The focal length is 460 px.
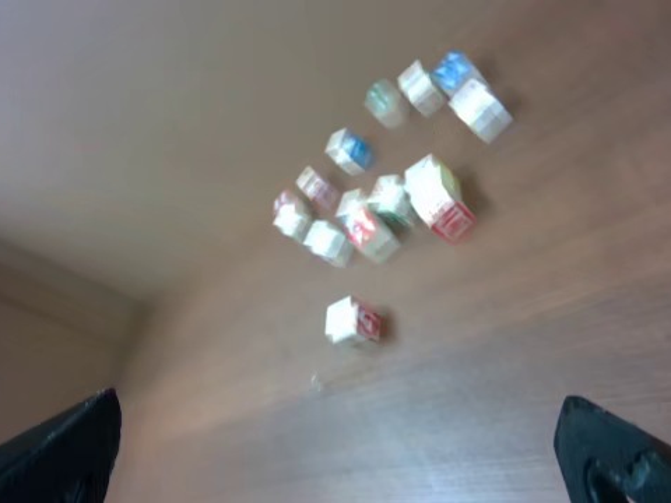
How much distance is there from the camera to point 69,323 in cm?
96.7

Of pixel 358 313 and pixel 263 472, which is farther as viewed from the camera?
pixel 263 472

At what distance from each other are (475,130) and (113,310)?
929 millimetres

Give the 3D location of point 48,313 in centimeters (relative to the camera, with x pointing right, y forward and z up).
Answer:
(-60.0, 94.5, -13.0)

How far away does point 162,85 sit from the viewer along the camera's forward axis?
618 millimetres

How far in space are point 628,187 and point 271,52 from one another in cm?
44.7

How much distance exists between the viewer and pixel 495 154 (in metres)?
0.372

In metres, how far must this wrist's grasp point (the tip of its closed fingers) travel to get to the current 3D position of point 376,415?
0.261

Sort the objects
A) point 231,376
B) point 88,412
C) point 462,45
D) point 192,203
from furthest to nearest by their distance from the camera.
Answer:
point 192,203, point 231,376, point 462,45, point 88,412

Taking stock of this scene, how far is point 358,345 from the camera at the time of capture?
0.388 m

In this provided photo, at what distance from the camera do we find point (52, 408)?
889mm

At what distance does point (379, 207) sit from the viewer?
0.426 metres

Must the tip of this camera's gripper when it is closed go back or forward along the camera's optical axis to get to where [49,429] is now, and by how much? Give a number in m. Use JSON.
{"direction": "back", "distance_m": 0.020}

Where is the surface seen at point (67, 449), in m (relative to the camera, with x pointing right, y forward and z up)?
(-0.046, 0.077, -0.034)

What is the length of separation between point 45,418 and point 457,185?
0.909 metres

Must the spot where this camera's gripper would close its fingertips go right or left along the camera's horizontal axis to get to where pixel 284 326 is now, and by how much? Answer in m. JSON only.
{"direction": "left", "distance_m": 0.057}

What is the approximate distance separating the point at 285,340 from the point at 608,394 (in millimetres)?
326

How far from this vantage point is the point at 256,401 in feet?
1.565

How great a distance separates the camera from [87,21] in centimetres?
55.2

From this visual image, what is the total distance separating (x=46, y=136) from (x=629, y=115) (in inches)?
30.15

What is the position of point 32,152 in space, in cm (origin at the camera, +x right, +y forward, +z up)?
(-49.2, 73.4, 16.0)

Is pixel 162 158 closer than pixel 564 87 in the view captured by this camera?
No

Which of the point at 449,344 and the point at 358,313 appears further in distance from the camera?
the point at 358,313

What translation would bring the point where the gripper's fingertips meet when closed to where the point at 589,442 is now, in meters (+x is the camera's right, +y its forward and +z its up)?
(0.046, -0.012, -0.001)

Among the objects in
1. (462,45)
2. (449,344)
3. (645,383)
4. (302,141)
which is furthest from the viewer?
(302,141)

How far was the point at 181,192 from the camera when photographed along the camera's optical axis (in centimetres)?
78.0

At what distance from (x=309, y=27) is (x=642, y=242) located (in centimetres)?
44.1
